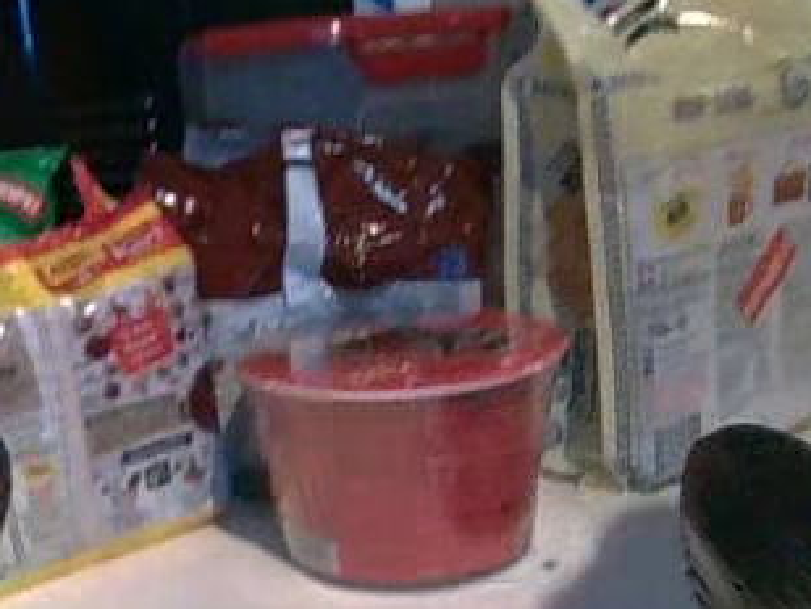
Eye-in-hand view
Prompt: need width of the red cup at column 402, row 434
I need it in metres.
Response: 0.099 m

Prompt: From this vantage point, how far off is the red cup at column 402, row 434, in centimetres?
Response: 36.7 cm

